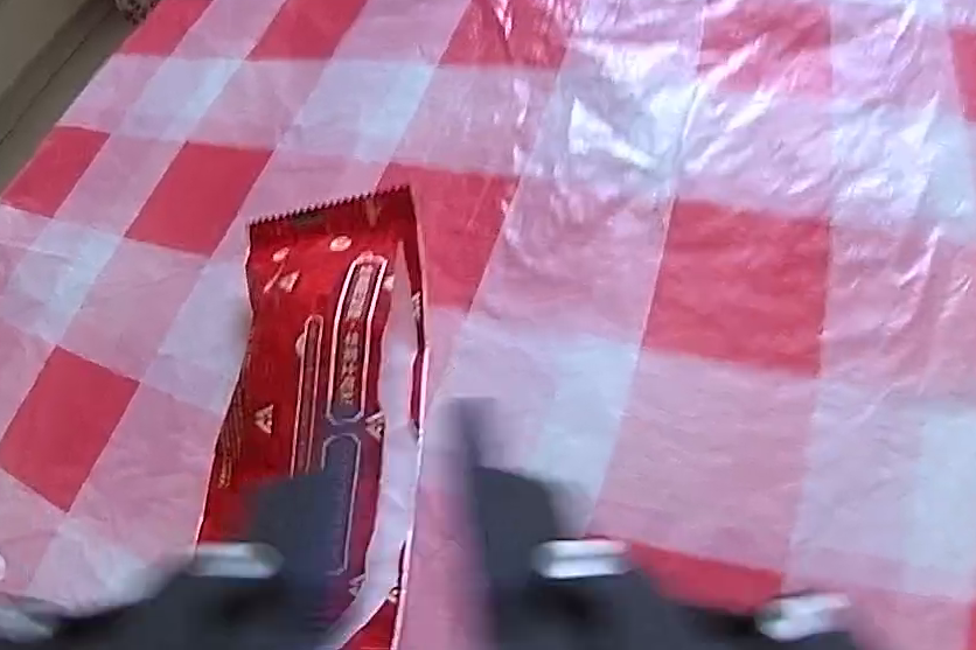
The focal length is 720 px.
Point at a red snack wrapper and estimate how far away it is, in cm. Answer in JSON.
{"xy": [326, 391], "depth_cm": 20.3}
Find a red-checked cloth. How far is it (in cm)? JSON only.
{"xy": [773, 259], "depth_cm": 20.5}
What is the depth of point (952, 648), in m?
0.120
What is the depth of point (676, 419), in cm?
18.6
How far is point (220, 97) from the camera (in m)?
0.339
